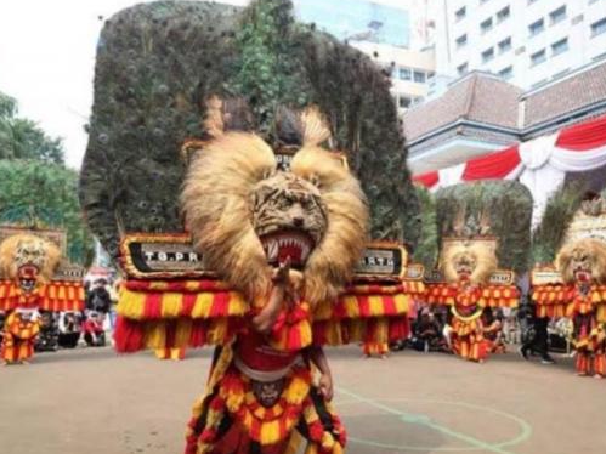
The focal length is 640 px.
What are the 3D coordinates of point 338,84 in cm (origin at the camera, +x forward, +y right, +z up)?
(392, 22, 88)

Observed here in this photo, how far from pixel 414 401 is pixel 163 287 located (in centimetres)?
438

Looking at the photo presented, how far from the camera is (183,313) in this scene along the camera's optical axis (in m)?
3.19

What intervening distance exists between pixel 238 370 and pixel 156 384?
4.81 metres

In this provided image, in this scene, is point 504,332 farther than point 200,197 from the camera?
Yes

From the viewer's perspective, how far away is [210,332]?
10.8 feet

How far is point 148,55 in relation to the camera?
3465mm

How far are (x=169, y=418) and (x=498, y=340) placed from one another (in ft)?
26.0

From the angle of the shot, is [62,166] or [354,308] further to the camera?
[62,166]

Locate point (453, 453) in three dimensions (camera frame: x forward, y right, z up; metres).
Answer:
(4.72, 1.12, -1.68)

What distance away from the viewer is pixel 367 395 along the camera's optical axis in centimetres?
716

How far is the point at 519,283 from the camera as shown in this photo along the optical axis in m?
13.4

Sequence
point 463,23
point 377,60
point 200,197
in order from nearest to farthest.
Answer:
1. point 200,197
2. point 377,60
3. point 463,23

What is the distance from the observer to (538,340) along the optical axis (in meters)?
10.6

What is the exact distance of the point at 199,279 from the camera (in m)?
3.24

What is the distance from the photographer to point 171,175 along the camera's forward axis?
11.4ft

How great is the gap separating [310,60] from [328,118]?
359 mm

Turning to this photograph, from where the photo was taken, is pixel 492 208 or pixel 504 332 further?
pixel 504 332

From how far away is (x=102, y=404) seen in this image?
6.56 m

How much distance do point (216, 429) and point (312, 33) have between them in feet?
7.66

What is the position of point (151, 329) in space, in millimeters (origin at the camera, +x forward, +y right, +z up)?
(3246, -768, -520)

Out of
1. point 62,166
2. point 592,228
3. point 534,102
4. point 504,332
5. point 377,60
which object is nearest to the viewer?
point 377,60

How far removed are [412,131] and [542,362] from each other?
40.0 feet
